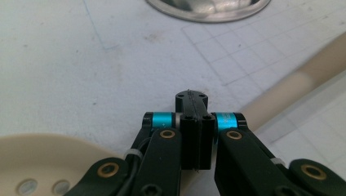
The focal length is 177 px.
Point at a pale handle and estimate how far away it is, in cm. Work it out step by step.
Position in the image: (294, 89)
Endpoints: (292, 72), (307, 93)
Apparent span = √((307 − 292)² + (93 − 72)²) = 26 px
Actual span ≈ 1.9 cm
Distance = focal length × actual span ÷ apparent span = 177 × 1.9 ÷ 26 = 12.9 cm
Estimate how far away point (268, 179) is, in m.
0.047
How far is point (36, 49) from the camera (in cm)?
15.1
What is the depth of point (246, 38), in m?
0.154
